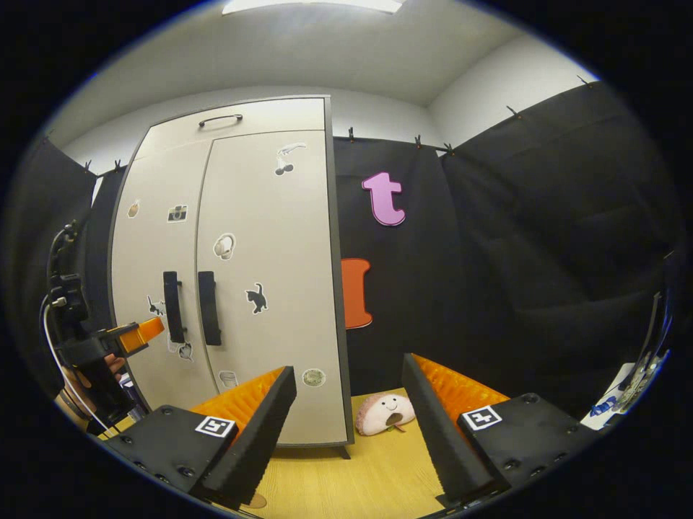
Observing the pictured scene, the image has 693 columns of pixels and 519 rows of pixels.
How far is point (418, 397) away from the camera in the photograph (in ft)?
0.33

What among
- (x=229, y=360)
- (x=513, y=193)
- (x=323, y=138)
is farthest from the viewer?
(x=513, y=193)

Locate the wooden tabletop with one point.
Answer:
(353, 476)

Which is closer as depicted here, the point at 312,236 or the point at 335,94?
the point at 312,236

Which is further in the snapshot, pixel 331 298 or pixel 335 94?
pixel 335 94

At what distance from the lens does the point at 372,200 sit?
1.05m

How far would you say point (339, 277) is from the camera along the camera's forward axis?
42.5cm

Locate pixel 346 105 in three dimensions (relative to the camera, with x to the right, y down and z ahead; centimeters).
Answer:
(1.6, -170.2, 178.2)

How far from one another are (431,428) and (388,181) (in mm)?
1144

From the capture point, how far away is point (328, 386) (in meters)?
0.40

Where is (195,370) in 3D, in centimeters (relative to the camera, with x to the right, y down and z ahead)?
(-30.9, 25.9, 34.9)

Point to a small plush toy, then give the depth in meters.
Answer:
[386,414], 0.627 meters

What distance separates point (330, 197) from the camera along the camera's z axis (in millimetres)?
441

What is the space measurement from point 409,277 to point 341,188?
0.57 m

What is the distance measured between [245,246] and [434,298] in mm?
911

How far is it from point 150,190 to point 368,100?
7.668ft

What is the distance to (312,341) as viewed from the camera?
0.40 m

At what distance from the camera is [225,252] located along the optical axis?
38.9 centimetres

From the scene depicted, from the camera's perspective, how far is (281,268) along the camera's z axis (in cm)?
40.5
